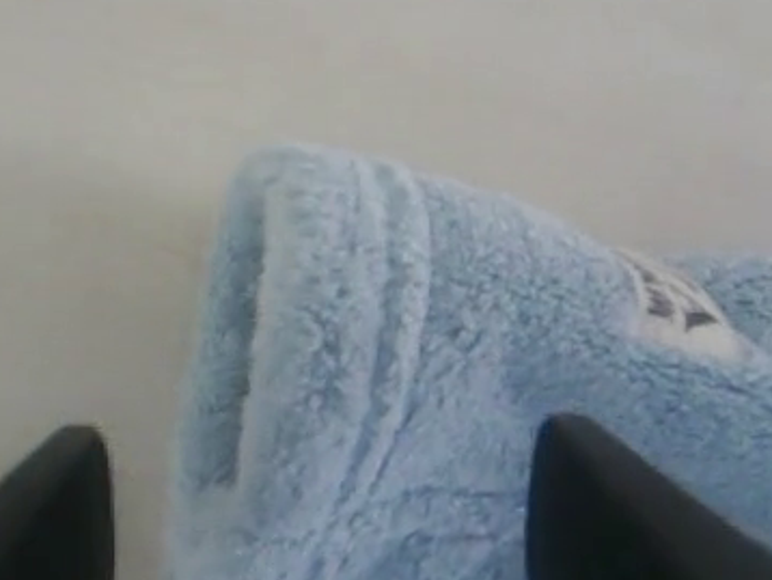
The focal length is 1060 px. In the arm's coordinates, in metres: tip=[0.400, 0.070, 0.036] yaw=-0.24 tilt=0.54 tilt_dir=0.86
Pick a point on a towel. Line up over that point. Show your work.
Towel: pixel (369, 529)
Going straight down, the gripper lands at: (307, 531)
Error right in the image ≈ 0.011 m
Error up in the image ≈ -0.002 m
Image right, in the arm's axes = (cos(yaw), sin(yaw)) = (cos(-0.24), sin(-0.24)) = (0.971, -0.238)
Image up, in the arm's axes = (-sin(yaw), cos(yaw)) = (0.238, 0.971)
Move = error right × image right + error up × image up = 0.011 × (0.971, -0.238) + (-0.002) × (0.238, 0.971) = (0.010, -0.005) m
Goal = tip + move = (0.400, 0.070) + (0.010, -0.005) = (0.410, 0.065) m
Distance to move = √(0.010² + (-0.005)²) = 0.011 m
Lined up already (within 0.02 m)? 0.011 < 0.02, so yes
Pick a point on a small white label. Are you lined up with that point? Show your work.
Small white label: pixel (673, 305)
Going straight down, the gripper lands at: (307, 531)
Error right in the image ≈ 0.053 m
Error up in the image ≈ 0.029 m
Image right, in the arm's axes = (cos(yaw), sin(yaw)) = (cos(-0.24), sin(-0.24)) = (0.971, -0.238)
Image up, in the arm's axes = (-sin(yaw), cos(yaw)) = (0.238, 0.971)
Move = error right × image right + error up × image up = 0.053 × (0.971, -0.238) + 0.029 × (0.238, 0.971) = (0.058, 0.016) m
Goal = tip + move = (0.400, 0.070) + (0.058, 0.016) = (0.458, 0.086) m
Distance to move = √(0.058² + 0.016²) = 0.060 m
Lined up (within 0.02 m)? 0.060 ≥ 0.02, so no
